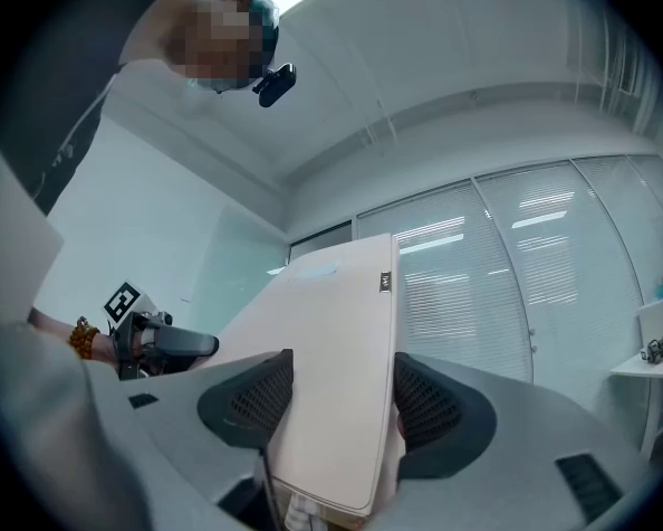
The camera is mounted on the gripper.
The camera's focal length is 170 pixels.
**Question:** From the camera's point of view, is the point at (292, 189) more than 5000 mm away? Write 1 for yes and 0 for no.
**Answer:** 0

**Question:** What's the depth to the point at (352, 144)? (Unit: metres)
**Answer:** ~2.015 m.

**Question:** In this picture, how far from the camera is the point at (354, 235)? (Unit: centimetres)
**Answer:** ~156.5 cm.

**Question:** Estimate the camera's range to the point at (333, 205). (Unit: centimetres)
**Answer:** ~192.2 cm.

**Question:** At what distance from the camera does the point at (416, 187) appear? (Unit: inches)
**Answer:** ~53.5 in.

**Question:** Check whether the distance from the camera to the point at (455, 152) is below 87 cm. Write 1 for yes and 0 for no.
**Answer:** 0

